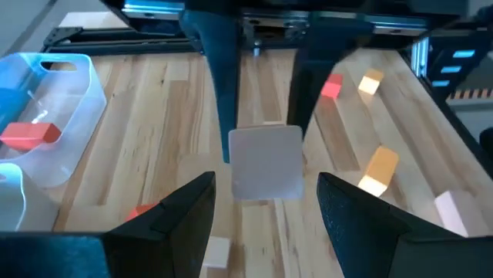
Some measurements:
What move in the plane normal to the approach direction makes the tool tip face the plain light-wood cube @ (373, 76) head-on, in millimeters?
right 218 mm, up 11 mm

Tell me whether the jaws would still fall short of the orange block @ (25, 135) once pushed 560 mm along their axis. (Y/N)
N

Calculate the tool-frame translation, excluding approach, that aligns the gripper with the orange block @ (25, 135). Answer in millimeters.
left 330 mm, down 57 mm

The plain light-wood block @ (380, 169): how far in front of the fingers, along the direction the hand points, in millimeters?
202 mm

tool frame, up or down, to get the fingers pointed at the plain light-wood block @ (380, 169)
down

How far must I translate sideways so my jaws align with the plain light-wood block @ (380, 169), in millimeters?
right 166 mm

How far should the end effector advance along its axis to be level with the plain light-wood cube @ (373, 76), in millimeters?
370 mm

